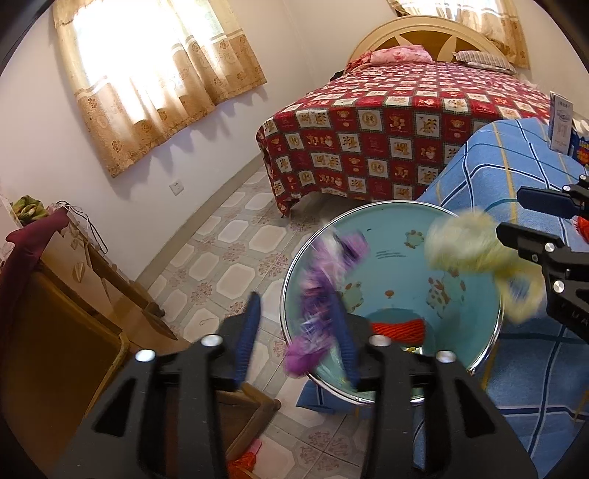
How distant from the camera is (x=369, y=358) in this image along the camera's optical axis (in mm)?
69

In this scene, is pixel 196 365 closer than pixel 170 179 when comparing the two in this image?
Yes

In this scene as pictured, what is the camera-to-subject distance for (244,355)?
74 millimetres

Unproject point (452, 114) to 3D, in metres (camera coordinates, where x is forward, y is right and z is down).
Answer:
(0.472, 0.470, -0.381)

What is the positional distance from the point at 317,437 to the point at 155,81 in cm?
193.2

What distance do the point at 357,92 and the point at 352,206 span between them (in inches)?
23.47

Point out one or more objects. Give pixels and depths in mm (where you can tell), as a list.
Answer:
- purple wrapper [320,295]
- light-blue bin [475,354]: 141 mm

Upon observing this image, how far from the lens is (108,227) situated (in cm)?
103.4

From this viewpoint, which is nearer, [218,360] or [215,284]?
[218,360]

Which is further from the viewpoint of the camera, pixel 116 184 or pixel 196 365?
pixel 116 184

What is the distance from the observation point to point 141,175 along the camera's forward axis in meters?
1.158

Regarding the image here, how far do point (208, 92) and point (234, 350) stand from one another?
177.1cm

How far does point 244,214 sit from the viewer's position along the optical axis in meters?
1.504

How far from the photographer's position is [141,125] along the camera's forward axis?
101.6cm

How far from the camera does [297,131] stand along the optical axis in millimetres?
849

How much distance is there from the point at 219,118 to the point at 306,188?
1.060 m

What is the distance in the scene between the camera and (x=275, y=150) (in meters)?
0.982

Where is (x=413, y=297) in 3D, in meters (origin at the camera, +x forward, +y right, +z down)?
(0.338, 0.199, 0.093)
